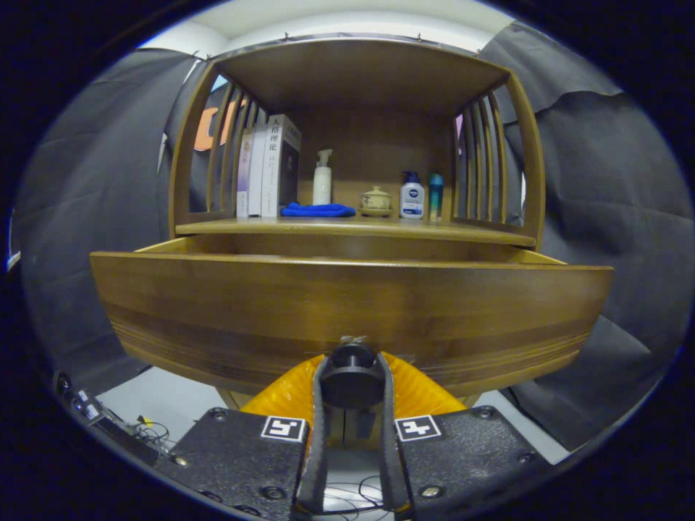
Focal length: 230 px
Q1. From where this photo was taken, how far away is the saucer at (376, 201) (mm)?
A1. 523 mm

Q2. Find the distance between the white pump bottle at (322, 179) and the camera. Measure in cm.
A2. 54.4 cm

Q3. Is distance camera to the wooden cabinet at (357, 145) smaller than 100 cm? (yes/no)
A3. yes

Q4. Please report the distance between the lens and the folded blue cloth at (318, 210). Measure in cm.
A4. 47.2 cm

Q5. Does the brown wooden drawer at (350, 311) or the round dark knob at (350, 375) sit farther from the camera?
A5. the brown wooden drawer

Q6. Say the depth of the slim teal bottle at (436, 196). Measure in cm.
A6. 56.7 cm

